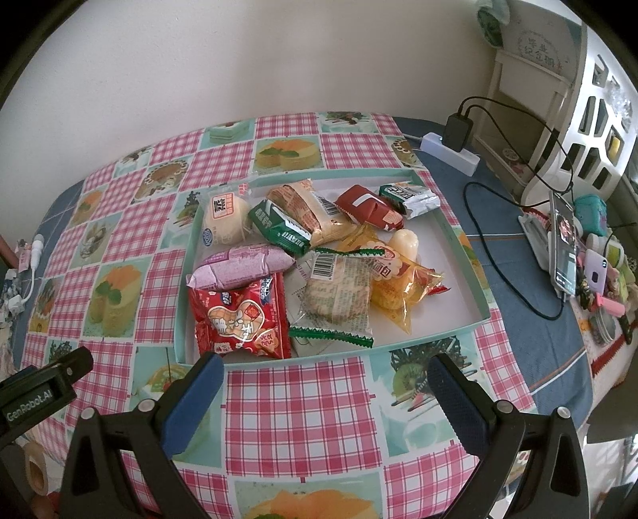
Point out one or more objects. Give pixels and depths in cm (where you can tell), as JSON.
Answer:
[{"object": "shallow light-green tray", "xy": [476, 315], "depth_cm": 21.3}, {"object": "clear biscuit pack", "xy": [336, 297]}, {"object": "smartphone", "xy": [564, 247]}, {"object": "purple pack", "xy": [242, 266], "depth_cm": 20.0}, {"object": "black charger", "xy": [455, 143], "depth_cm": 33.8}, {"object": "red peanut pack", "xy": [239, 315], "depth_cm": 18.0}]

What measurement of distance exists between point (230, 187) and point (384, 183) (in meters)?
0.204

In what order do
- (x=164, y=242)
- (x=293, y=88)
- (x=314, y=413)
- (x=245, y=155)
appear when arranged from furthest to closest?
(x=293, y=88) → (x=245, y=155) → (x=164, y=242) → (x=314, y=413)

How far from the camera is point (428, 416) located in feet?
0.558

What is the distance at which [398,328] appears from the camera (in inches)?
8.49

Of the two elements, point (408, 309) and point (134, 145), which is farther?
point (134, 145)

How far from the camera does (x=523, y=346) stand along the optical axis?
0.203 m

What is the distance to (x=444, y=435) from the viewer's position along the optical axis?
0.157m

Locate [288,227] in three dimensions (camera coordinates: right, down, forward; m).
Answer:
(-0.030, -0.047, 0.209)

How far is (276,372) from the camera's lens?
7.84 inches

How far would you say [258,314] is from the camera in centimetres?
19.0

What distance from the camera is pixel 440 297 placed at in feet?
0.758

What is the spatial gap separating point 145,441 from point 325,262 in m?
0.172

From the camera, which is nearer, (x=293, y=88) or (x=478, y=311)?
(x=478, y=311)

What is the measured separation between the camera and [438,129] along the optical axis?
1.502 feet

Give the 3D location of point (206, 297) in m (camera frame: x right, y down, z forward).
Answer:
(-0.097, 0.013, 0.186)

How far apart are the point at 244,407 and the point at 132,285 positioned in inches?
8.35

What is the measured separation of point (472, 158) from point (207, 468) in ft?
1.855
